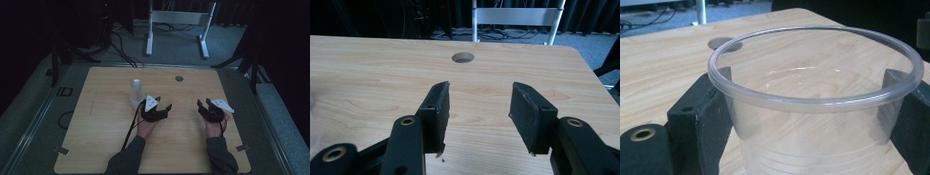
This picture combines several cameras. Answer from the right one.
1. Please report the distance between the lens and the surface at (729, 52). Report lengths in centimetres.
Close to 9.7 centimetres.
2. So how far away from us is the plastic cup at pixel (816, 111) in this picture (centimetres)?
About 6.2 centimetres from the camera.
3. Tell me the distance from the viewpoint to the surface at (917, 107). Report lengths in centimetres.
It's roughly 7.8 centimetres from the lens.
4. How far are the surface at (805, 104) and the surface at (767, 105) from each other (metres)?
Approximately 0.010 metres.
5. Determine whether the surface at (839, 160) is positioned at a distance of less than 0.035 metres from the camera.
no
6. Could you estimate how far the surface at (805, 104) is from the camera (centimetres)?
Looks like 6.2 centimetres.
